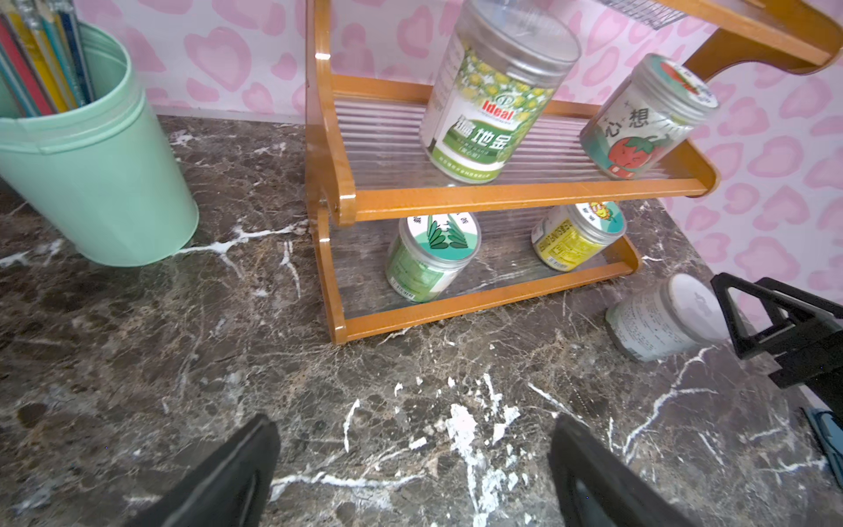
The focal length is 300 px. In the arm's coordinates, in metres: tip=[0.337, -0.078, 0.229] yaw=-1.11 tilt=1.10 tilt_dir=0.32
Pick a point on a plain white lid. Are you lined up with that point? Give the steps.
Plain white lid: pixel (695, 302)
Going straight down, the gripper lands at: (347, 463)
Gap right in the image ≈ 0.391 m
Gap up in the image ≈ 0.154 m
Image right, in the arm's axes = (cos(yaw), sin(yaw)) = (cos(-1.11), sin(-1.11)) = (0.445, -0.896)
Image up, in the arm's axes = (-sin(yaw), cos(yaw)) = (0.896, 0.445)
Move = gap right × image right + gap up × image up = 0.391 × (0.445, -0.896) + 0.154 × (0.896, 0.445) = (0.312, -0.282) m
Goal = tip + move = (0.337, -0.078) + (0.312, -0.282) = (0.649, -0.360) m
Distance to move = √(0.312² + (-0.282)²) = 0.421 m
Lined up (within 0.02 m)? 0.421 ≥ 0.02, so no
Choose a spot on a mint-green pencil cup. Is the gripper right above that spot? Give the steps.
Mint-green pencil cup: pixel (86, 161)
Going straight down, the gripper lands at: (347, 463)
Gap right in the image ≈ -0.206 m
Gap up in the image ≈ 0.152 m
Image right, in the arm's axes = (cos(yaw), sin(yaw)) = (cos(-1.11), sin(-1.11)) = (0.445, -0.896)
Image up, in the arm's axes = (-sin(yaw), cos(yaw)) = (0.896, 0.445)
Move = gap right × image right + gap up × image up = -0.206 × (0.445, -0.896) + 0.152 × (0.896, 0.445) = (0.045, 0.252) m
Goal = tip + move = (0.337, -0.078) + (0.045, 0.252) = (0.382, 0.174) m
Distance to move = √(0.045² + 0.252²) = 0.256 m
Lined up (within 0.02 m)? 0.256 ≥ 0.02, so no
